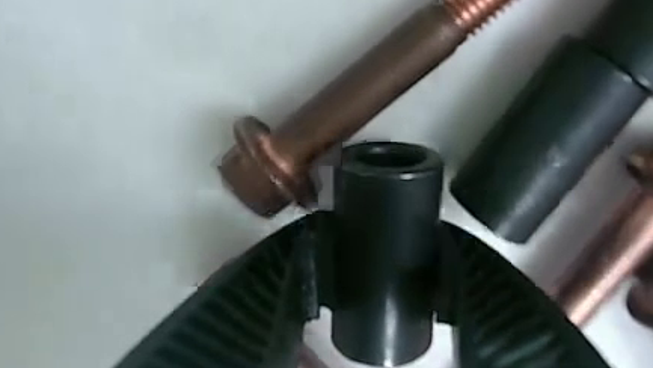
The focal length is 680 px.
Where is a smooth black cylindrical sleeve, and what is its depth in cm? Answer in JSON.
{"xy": [382, 196], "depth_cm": 10.9}
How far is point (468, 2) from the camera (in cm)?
11.5
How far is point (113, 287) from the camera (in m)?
0.14
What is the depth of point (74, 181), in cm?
13.1
